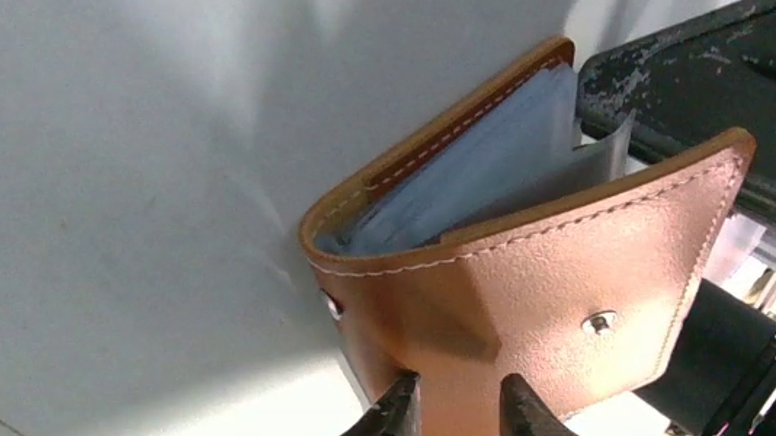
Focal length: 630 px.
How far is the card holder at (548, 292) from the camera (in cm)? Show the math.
True size ≈ 8.0 cm
Opposite edges: (357, 378), (679, 154)
Apparent size = √((679 - 357)² + (378 - 154)²) = 392 px
Depth = focal length × true size / apparent size = 630 × 8.0 / 392 = 12.9 cm
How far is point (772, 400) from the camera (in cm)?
24.6
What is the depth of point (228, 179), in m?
0.090
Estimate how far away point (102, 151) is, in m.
0.074
